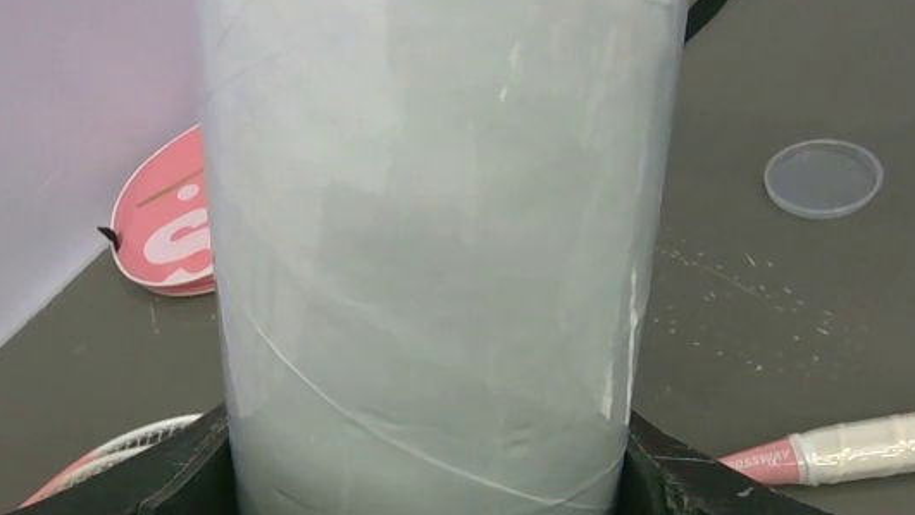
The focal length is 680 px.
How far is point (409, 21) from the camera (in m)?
0.06
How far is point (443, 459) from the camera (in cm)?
7.7
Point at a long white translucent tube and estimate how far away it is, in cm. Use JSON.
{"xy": [441, 71], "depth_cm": 6.4}
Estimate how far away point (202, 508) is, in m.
0.10
